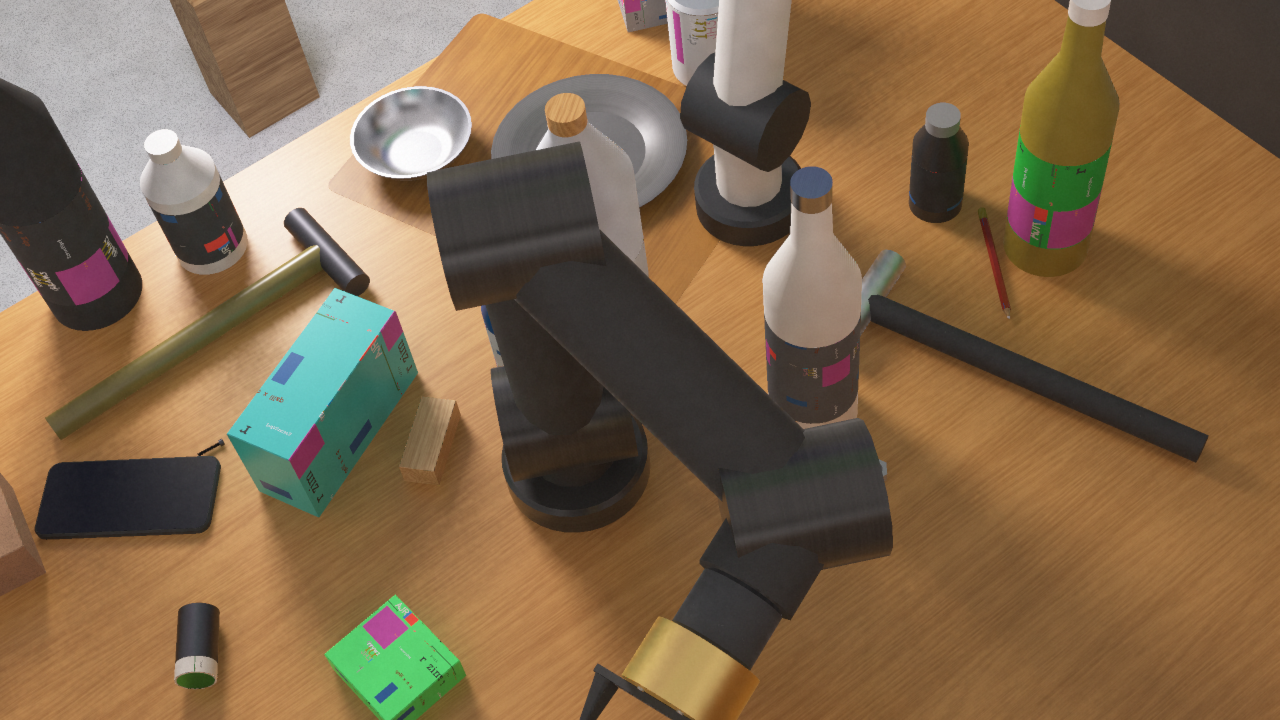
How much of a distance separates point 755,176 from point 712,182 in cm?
6.6

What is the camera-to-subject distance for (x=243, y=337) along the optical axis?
1496 millimetres

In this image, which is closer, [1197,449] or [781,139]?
[1197,449]

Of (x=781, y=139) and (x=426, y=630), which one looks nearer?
(x=426, y=630)

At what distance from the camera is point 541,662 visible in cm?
128.4

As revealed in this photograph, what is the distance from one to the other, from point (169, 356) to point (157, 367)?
14 millimetres

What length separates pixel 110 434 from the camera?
4.750 feet

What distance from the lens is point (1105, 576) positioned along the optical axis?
1.282 metres

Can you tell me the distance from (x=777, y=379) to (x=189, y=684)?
530mm

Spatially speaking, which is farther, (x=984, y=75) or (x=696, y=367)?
(x=984, y=75)

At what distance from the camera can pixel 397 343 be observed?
140.0cm

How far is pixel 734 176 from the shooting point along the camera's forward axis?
1454 mm

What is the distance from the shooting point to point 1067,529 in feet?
4.291

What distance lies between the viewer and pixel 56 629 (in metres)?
1.341

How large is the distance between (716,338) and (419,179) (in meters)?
0.341

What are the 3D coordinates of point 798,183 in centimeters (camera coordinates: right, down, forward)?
(11.3, -12.5, 114.8)

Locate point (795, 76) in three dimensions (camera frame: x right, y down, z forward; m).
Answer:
(0.156, -0.284, 1.619)

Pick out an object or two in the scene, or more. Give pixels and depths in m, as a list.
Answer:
- bottle (938, 165): 1.432 m
- bowl (411, 133): 1.617 m
